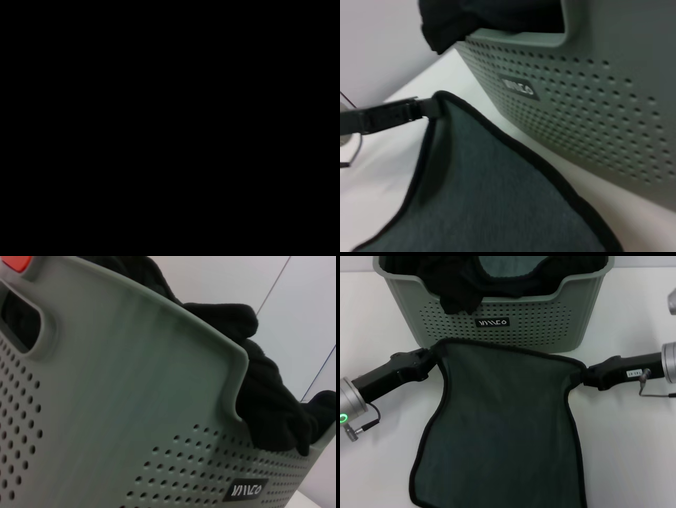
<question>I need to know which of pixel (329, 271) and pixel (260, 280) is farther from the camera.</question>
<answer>pixel (329, 271)</answer>
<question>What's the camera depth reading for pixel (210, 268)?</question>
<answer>55.1 cm</answer>
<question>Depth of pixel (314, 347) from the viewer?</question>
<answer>86.8 cm</answer>
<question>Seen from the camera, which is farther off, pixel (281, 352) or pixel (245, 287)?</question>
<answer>pixel (281, 352)</answer>
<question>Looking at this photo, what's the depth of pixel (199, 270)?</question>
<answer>54.4 cm</answer>
